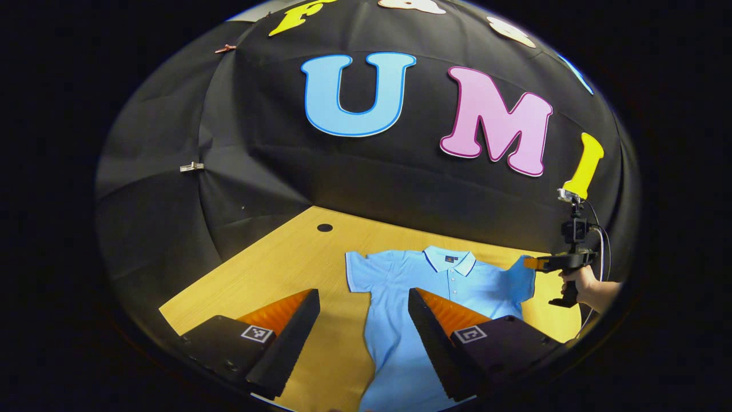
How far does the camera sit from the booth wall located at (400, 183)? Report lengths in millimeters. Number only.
530

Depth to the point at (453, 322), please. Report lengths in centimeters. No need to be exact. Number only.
8

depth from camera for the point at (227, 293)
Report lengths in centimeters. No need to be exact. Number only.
27

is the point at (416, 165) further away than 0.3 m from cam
yes

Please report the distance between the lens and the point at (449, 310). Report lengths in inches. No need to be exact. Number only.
4

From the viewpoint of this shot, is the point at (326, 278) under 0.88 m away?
yes

